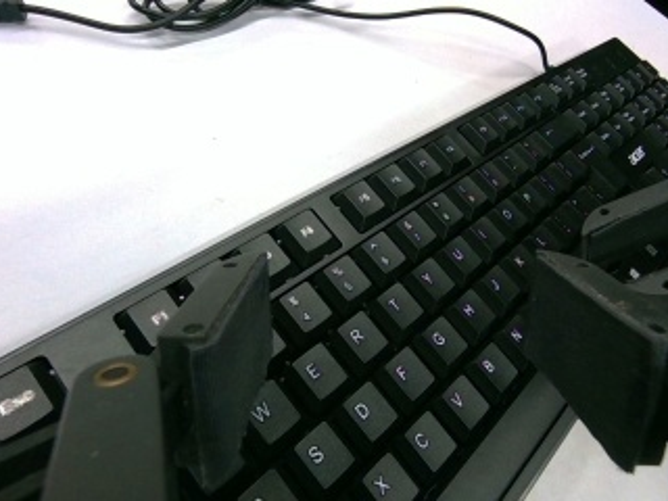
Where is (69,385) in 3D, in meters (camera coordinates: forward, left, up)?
(0.124, 0.070, -0.036)

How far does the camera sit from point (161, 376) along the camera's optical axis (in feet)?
0.23

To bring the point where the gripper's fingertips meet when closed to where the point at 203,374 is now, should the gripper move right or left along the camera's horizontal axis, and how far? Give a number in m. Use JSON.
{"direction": "left", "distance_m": 0.036}

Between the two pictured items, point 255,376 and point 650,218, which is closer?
point 255,376

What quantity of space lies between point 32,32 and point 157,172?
0.09 metres

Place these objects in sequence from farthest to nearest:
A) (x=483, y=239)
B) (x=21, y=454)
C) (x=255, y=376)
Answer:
(x=483, y=239) → (x=255, y=376) → (x=21, y=454)

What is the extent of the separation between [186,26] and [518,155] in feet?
0.58

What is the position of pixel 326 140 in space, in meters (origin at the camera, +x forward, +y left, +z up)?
(0.221, 0.003, 0.053)

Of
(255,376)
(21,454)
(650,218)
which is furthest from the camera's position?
(650,218)

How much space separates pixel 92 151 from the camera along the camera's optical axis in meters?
0.18

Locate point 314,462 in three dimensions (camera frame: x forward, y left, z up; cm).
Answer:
(12.7, 0.5, -5.9)

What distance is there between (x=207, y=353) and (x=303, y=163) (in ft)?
0.49

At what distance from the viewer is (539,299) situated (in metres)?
0.09

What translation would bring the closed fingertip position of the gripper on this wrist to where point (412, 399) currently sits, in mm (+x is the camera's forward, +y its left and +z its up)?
(31, -8, -40)

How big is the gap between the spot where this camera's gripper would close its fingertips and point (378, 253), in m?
0.05

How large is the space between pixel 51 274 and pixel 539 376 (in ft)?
0.57

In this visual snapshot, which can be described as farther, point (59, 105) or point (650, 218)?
point (59, 105)

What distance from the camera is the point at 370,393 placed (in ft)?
0.46

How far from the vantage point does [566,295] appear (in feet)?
0.27

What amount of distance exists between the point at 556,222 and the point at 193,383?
0.617 feet

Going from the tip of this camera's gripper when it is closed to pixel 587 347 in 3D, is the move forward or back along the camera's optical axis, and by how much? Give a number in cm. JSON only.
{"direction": "back", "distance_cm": 3.6}

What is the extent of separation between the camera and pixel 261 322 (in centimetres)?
10.1

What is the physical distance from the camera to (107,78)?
0.670 ft

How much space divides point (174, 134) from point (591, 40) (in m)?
0.34

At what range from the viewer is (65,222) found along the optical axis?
166 mm

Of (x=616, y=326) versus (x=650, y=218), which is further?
(x=650, y=218)

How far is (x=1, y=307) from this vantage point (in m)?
0.15
